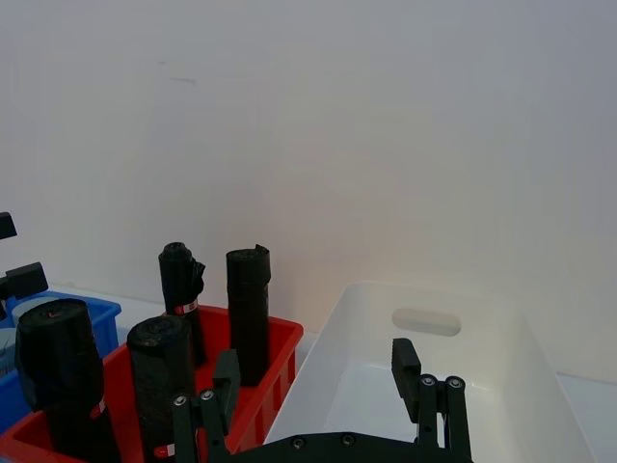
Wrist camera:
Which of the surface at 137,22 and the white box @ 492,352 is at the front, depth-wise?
The white box @ 492,352

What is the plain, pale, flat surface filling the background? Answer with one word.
Wall

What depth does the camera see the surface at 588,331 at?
456 mm

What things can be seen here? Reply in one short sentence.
There are blue, red and white bins, some black-wrapped cylinders, black gripper parts and a pale wall.

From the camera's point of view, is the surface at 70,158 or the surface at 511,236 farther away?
The surface at 70,158

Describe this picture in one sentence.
A black gripper reaches toward plastic bins in front of a plain pale wall, with several black-wrapped cylinders standing in one of them.

